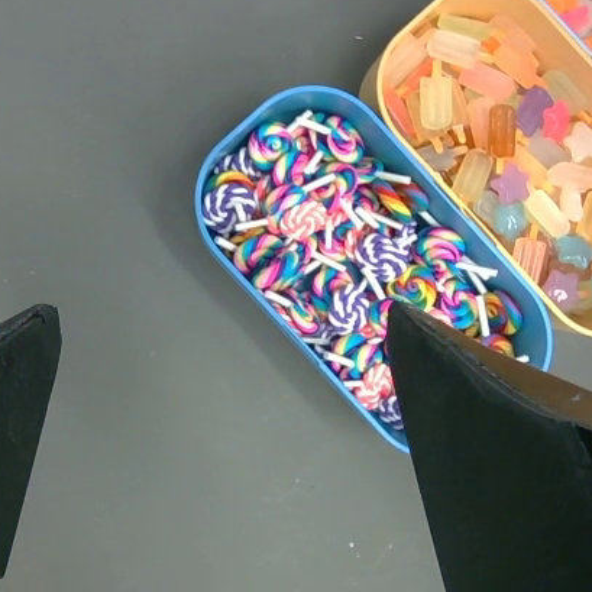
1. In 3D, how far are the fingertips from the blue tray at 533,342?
201mm
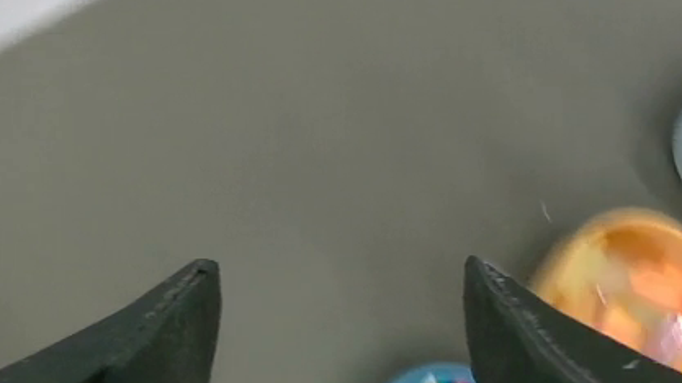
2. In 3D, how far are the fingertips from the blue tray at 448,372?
177mm
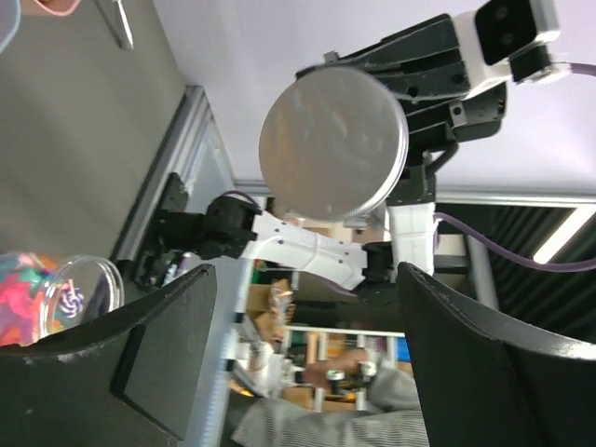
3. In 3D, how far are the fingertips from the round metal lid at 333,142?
76mm
